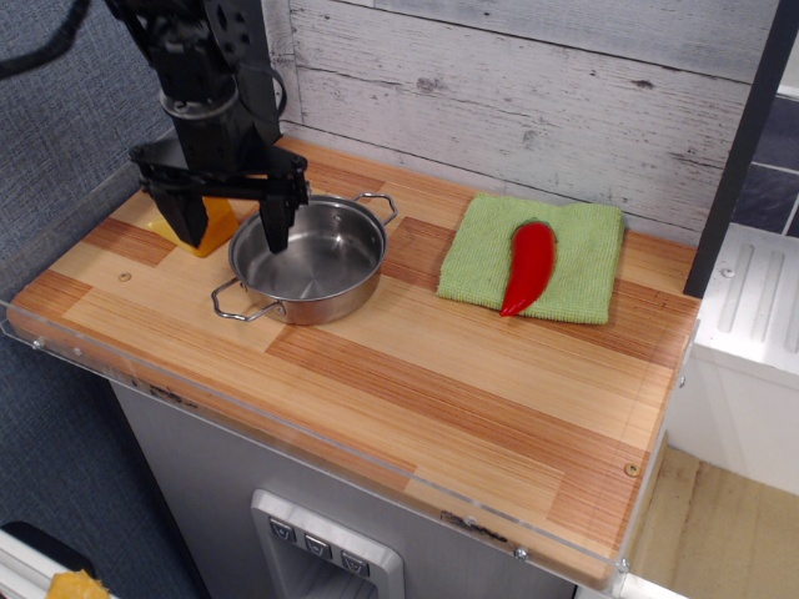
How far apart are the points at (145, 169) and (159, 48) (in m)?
0.096
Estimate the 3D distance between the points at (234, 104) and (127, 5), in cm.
7.8
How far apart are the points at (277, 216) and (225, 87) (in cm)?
8.0
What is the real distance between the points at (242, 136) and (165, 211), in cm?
6.8
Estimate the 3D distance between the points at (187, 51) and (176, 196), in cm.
10.3
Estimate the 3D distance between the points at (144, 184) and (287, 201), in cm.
8.6
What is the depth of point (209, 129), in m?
0.399
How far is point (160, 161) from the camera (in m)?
0.430
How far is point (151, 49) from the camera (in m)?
0.363
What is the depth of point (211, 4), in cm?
34.4
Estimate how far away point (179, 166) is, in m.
0.427
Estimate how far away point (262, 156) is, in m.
0.430
